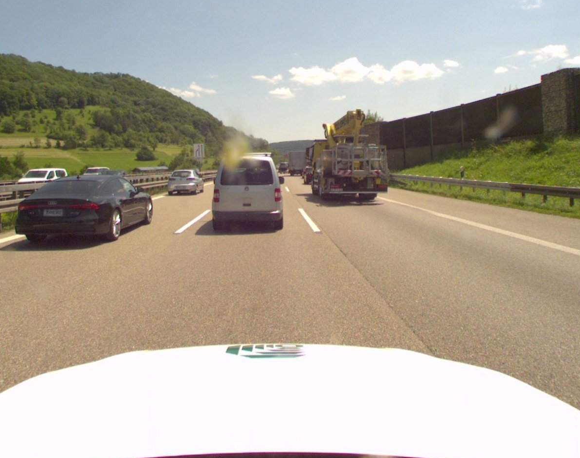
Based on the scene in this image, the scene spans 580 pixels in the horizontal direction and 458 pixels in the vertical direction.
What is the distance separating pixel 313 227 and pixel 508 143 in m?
22.6

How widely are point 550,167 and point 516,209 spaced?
25.3ft

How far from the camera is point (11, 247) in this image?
9.27 m

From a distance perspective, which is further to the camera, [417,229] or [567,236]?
[417,229]

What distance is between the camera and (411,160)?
45.0 meters

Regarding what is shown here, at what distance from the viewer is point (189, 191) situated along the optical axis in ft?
84.9

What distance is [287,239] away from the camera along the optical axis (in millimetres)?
10123

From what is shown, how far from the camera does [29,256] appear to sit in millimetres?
8382

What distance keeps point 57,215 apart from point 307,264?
4784 millimetres

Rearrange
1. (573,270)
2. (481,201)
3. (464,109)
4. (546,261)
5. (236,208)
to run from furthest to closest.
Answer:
(464,109)
(481,201)
(236,208)
(546,261)
(573,270)

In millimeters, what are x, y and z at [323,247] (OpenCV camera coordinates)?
(600, 313, 9095)

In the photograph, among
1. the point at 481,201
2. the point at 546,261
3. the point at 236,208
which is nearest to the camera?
the point at 546,261

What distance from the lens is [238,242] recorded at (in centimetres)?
969

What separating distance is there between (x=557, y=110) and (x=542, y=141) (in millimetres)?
1825

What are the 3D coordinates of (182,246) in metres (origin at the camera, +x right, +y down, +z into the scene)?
(-2.12, 0.32, 9.24)

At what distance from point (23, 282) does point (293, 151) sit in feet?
224

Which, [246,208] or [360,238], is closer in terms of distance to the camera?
[360,238]

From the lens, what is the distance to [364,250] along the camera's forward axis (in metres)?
8.69

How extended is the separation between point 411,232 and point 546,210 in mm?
6377

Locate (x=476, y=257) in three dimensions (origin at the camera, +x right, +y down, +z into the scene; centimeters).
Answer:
(295, 42, 795)

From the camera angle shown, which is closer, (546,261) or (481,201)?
(546,261)

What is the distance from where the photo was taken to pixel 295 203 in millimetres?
19826

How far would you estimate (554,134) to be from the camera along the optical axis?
82.5 feet
